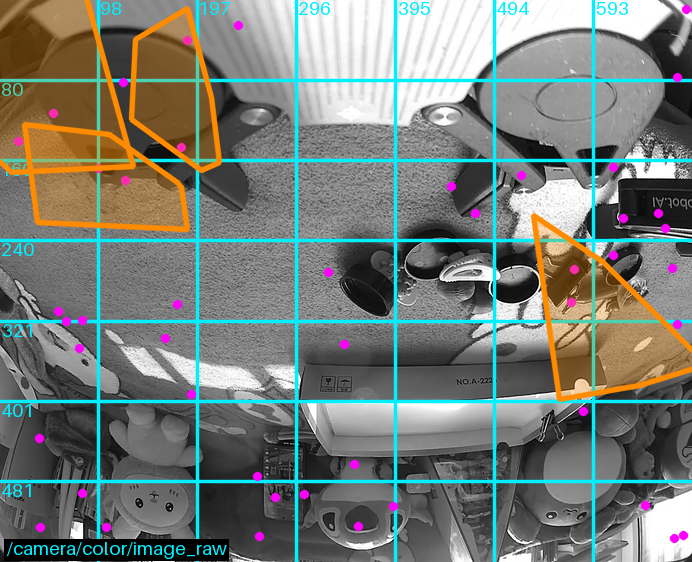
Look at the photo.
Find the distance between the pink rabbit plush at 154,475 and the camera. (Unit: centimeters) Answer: 39.8 centimetres
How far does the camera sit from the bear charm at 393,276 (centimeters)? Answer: 17.8 centimetres
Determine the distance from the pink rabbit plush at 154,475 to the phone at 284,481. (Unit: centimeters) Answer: 23.0 centimetres
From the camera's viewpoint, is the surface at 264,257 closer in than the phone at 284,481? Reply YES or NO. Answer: YES
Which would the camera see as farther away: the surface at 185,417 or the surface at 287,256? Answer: the surface at 185,417
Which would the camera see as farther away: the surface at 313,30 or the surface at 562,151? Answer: the surface at 562,151
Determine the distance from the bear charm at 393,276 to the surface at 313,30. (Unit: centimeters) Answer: 14.9 centimetres
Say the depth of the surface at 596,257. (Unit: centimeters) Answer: 16.4 centimetres
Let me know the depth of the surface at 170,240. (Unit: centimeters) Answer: 17.2 centimetres
